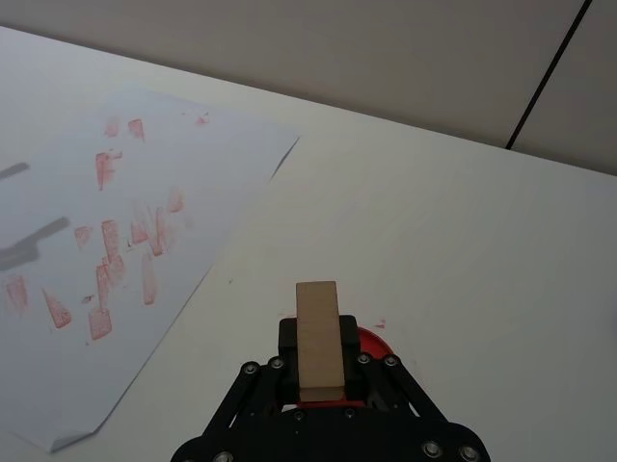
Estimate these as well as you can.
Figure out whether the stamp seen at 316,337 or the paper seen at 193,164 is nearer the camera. The stamp is nearer.
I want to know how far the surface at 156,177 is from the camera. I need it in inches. About 12.9 inches from the camera.
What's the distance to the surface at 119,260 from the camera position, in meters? The depth is 0.287 meters.
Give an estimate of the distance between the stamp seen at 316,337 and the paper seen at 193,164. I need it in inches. I get 9.5 inches.
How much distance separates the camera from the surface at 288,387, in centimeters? About 14.1 centimeters.
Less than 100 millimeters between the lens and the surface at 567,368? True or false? false
